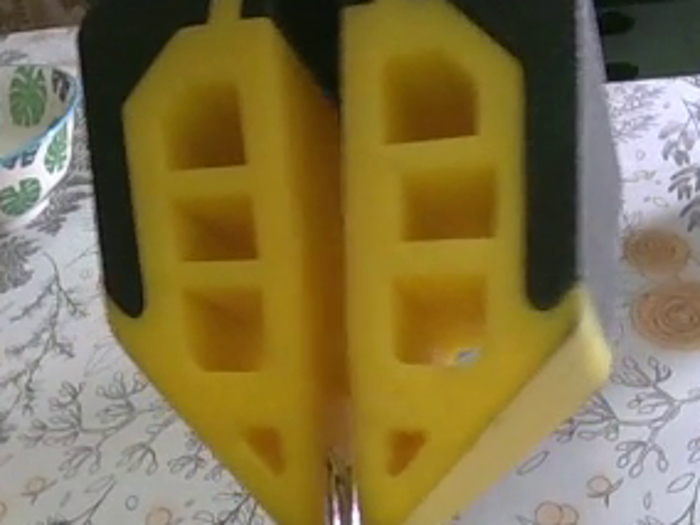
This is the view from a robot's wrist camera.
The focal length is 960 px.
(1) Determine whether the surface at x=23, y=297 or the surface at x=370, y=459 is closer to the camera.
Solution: Should be the surface at x=370, y=459.
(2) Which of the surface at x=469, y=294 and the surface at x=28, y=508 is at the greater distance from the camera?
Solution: The surface at x=28, y=508 is further.
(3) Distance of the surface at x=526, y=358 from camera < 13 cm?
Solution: Yes
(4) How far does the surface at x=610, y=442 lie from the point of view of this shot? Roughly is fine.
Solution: It's roughly 33 cm from the lens.
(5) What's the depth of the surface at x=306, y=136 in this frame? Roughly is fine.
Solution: Estimated at 11 cm.
